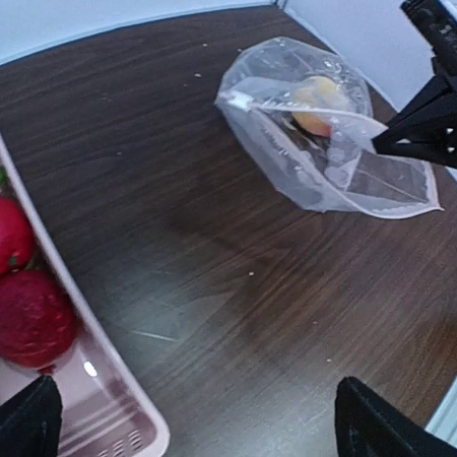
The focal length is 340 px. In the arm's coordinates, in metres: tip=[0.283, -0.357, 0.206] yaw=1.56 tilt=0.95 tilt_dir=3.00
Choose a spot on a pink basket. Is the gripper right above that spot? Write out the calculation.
Pink basket: pixel (110, 418)
Where the gripper would land: (154, 399)
Error right in the image ≈ -0.036 m
Error up in the image ≈ -0.019 m
Image right, in the arm's axes = (cos(yaw), sin(yaw)) = (cos(1.56), sin(1.56)) = (0.011, 1.000)
Image up, in the arm's axes = (-sin(yaw), cos(yaw)) = (-1.000, 0.011)
Move = error right × image right + error up × image up = -0.036 × (0.011, 1.000) + (-0.019) × (-1.000, 0.011) = (0.019, -0.036) m
Target = tip + move = (0.283, -0.357) + (0.019, -0.036) = (0.302, -0.393) m
Distance to move = √(0.019² + (-0.036)²) = 0.041 m
Lined up (within 0.02 m)? 0.041 ≥ 0.02, so no
